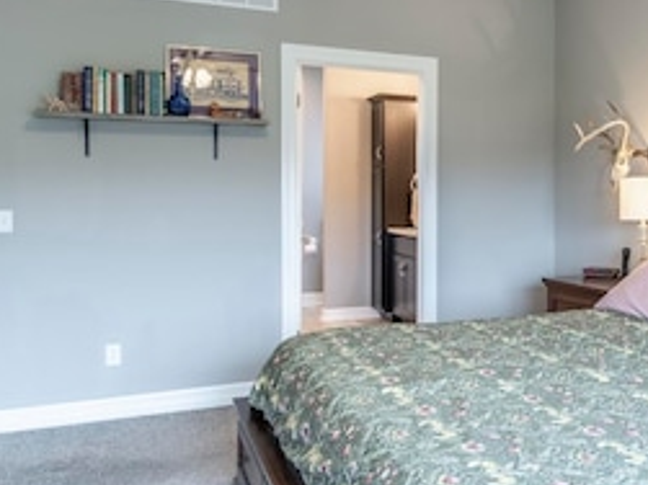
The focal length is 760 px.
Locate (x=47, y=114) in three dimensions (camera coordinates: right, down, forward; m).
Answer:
(-1.34, -0.67, 4.35)

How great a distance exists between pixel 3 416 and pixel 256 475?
2.22 metres

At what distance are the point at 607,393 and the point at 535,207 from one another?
327cm

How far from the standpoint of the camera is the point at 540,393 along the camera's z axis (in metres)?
2.01

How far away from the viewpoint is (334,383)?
2.28 metres

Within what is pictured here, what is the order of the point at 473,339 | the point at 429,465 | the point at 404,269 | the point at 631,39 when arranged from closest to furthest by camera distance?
the point at 429,465 → the point at 473,339 → the point at 631,39 → the point at 404,269

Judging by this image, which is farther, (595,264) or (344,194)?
(344,194)

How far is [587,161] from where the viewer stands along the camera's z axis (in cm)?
469

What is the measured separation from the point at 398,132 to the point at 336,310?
6.06ft

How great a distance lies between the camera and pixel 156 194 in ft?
15.1

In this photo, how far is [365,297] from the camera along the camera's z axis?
7.68 meters

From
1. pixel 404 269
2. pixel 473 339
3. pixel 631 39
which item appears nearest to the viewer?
pixel 473 339

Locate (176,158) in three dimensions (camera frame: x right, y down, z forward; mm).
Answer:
(-769, -483, 4597)

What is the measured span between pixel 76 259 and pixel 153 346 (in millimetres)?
624

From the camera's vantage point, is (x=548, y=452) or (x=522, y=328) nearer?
(x=548, y=452)

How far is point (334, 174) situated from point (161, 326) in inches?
131

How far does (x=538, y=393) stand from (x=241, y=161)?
2.98 meters

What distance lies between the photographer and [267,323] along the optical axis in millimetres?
4777

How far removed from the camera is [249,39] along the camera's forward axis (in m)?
4.59

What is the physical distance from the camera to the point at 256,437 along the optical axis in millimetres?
2829

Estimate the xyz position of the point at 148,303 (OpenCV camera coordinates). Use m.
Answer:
(-0.90, 0.32, 4.62)

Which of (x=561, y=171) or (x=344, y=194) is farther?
(x=344, y=194)

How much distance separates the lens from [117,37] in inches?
176
